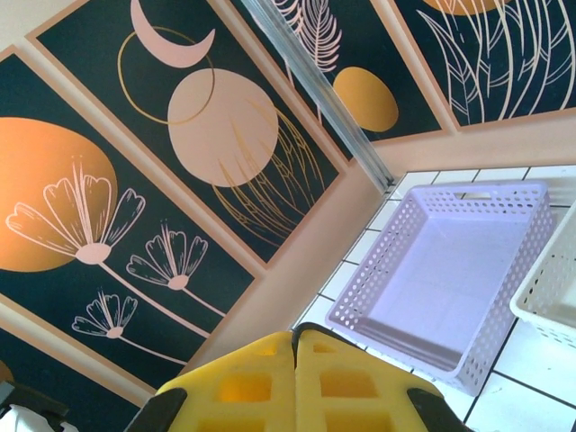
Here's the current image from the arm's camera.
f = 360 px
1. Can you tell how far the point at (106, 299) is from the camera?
Roughly 668 mm.
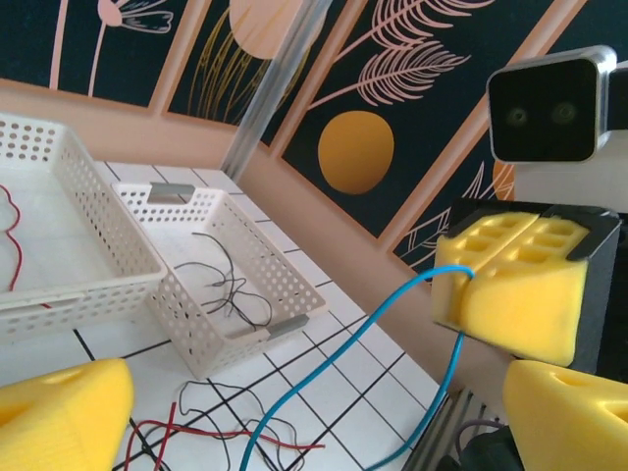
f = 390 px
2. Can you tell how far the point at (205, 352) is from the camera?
Roughly 429 mm.
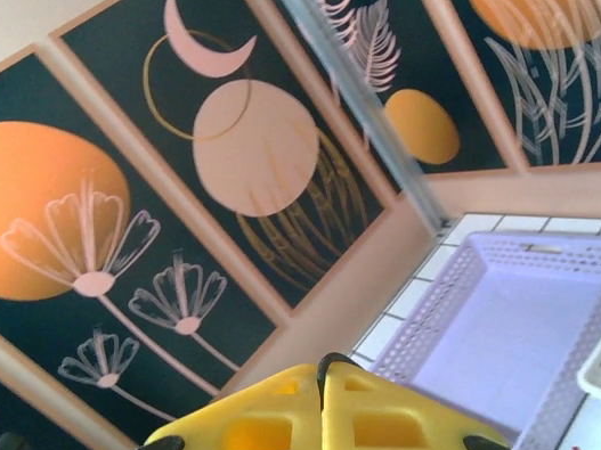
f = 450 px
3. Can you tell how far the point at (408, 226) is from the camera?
Roughly 1028 mm.
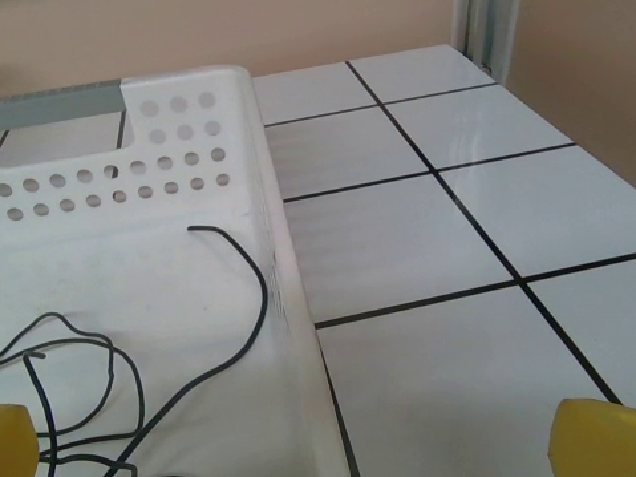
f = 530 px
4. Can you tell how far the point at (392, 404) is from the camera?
Roughly 202 mm.
